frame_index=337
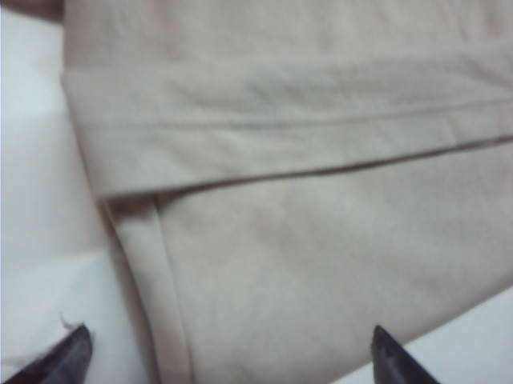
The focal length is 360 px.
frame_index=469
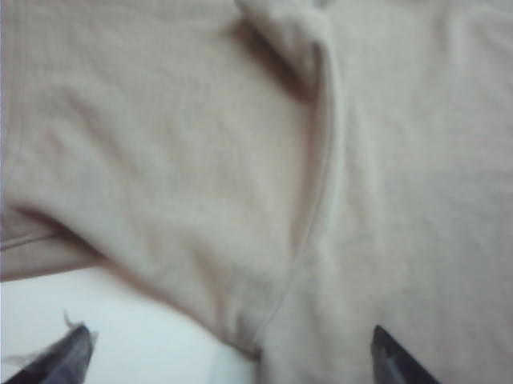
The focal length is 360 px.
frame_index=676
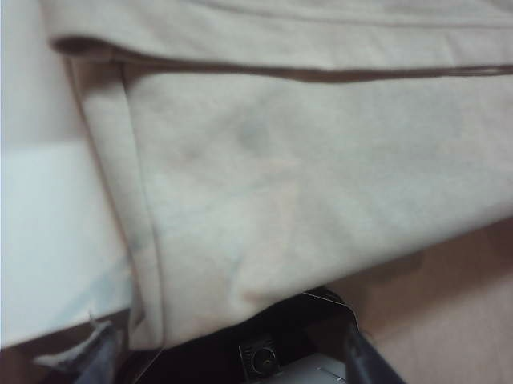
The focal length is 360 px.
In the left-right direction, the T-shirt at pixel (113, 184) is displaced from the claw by 4.2 centimeters left.
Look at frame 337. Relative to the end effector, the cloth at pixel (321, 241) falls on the right.
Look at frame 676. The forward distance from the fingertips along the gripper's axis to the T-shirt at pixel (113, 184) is 4.4 centimeters.
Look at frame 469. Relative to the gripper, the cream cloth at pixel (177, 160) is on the left.
